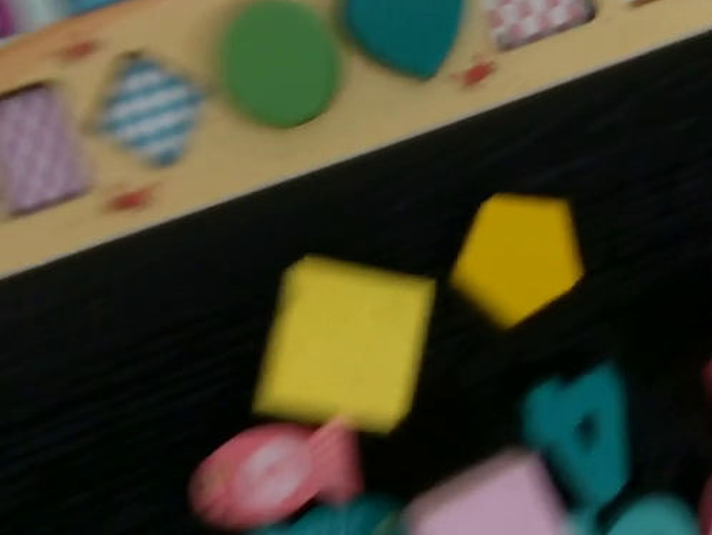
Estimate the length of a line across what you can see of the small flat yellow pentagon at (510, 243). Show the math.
Physical span ≈ 3.5 cm
Endpoints: (483, 202), (549, 302)
Apparent span = √((549 - 483)² + (302 - 202)²) = 120 px
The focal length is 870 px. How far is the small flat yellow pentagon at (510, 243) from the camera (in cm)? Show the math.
Distance from the camera = focal length × physical span / apparent span = 870 × 3.5 / 120 = 25.4 cm
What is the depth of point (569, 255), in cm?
25.2
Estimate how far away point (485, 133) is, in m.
0.262
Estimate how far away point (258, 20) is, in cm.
24.6
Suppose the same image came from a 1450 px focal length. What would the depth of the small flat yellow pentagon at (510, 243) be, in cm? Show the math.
Distance from the camera = focal length × physical span / apparent span = 1450 × 3.5 / 120 = 42.3 cm
